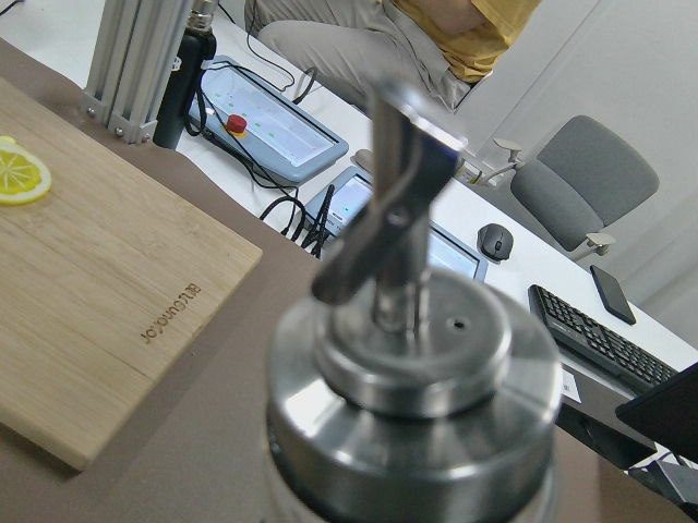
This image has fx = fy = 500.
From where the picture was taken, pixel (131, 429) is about 31.8 cm away.
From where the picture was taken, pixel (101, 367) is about 31.8 cm away.
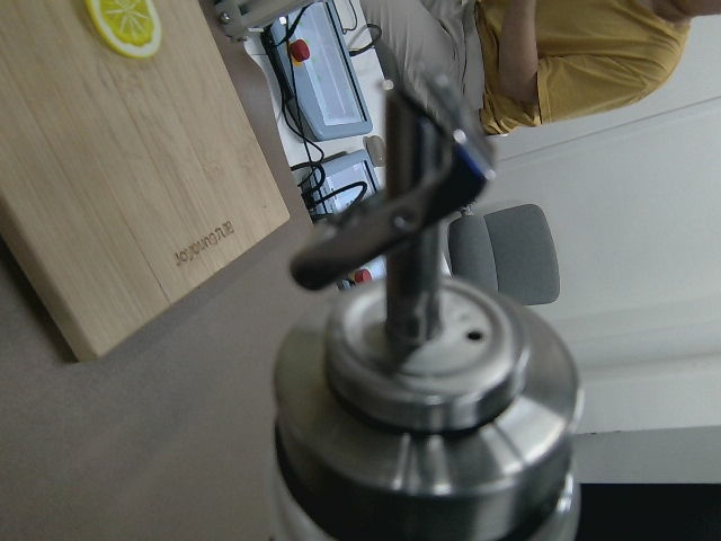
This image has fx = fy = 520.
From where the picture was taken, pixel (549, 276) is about 210.7 cm away.
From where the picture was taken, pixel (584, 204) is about 226.9 cm away.
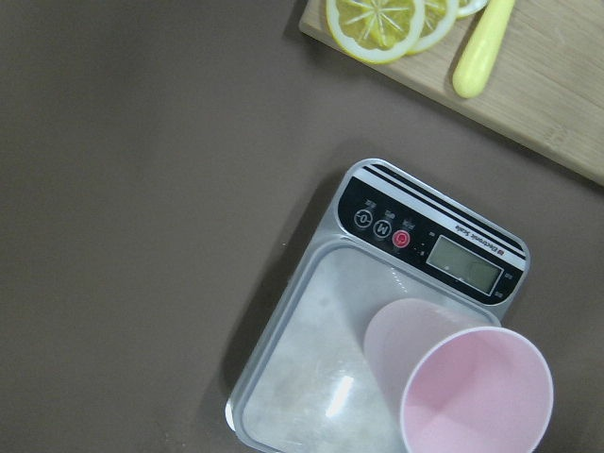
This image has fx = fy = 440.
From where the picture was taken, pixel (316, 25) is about 26.3 cm away.
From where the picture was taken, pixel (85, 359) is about 29.0 cm away.
